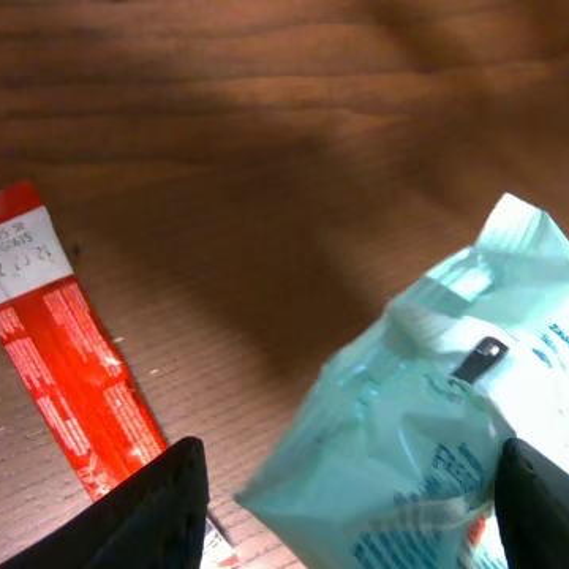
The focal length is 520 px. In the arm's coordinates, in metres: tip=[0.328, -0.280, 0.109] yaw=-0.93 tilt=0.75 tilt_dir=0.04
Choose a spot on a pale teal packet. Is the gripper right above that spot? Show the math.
Pale teal packet: pixel (369, 490)
Where the gripper would land: (341, 466)
Error right in the picture ≈ 0.000 m
Error up in the picture ≈ -0.003 m
Picture right, in the arm's axes = (cos(yaw), sin(yaw)) = (cos(-0.93), sin(-0.93)) = (0.598, -0.802)
Picture up, in the arm's axes = (-sin(yaw), cos(yaw)) = (0.802, 0.598)
Move = error right · picture right + error up · picture up = 0.000 · (0.598, -0.802) + (-0.003) · (0.802, 0.598) = (-0.002, -0.002) m
Goal = tip + move = (0.328, -0.280) + (-0.002, -0.002) = (0.326, -0.282) m
Distance to move = √((-0.002)² + (-0.002)²) = 0.003 m
Lined up (within 0.02 m)? 0.003 < 0.02, so yes
